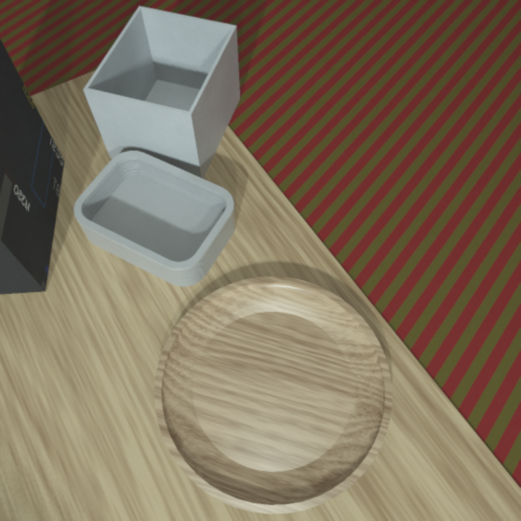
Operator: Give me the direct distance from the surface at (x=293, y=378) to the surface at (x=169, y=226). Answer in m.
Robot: 0.132
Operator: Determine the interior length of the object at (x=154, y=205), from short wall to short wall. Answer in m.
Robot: 0.085
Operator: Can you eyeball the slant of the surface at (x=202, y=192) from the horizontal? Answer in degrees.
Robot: 90
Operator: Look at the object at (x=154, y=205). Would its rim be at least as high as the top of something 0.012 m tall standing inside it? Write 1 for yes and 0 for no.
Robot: 1
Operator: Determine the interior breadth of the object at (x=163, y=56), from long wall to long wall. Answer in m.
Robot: 0.069
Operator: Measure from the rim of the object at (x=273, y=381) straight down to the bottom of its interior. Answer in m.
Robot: 0.008
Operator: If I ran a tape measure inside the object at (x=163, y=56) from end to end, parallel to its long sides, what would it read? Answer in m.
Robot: 0.083
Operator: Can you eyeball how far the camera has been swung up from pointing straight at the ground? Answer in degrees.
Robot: 29
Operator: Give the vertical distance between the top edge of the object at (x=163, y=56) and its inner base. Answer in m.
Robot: 0.064
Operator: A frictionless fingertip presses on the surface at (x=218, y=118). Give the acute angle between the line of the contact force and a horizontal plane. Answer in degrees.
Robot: 0
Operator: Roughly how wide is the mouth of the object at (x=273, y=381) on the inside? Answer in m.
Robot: 0.127
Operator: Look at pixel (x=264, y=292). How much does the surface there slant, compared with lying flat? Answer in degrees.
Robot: 24
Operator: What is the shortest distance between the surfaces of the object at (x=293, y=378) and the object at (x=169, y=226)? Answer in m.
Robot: 0.016
